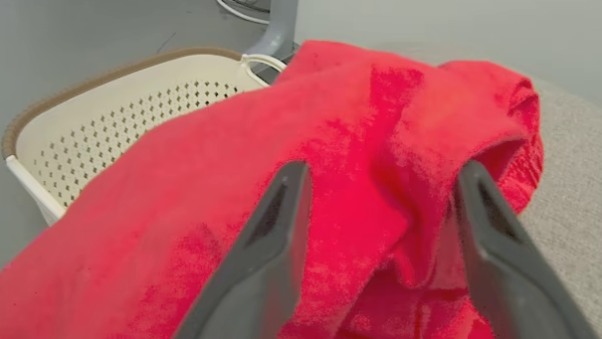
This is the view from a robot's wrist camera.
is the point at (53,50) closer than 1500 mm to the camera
yes
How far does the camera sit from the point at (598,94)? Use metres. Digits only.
0.552
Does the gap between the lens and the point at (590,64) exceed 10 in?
yes
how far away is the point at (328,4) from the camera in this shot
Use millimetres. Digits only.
745
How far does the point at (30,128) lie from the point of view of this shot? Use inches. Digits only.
21.4
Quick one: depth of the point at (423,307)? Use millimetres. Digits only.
112
